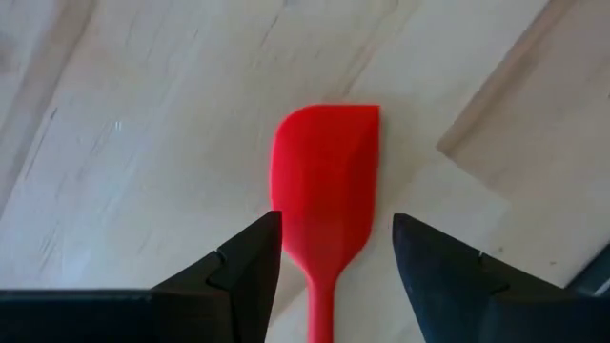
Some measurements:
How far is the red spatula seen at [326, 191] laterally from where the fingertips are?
Left by 0.3 centimetres.

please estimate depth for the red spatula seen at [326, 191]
11.2 centimetres.

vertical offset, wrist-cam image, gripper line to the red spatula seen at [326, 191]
Up by 1.2 centimetres.

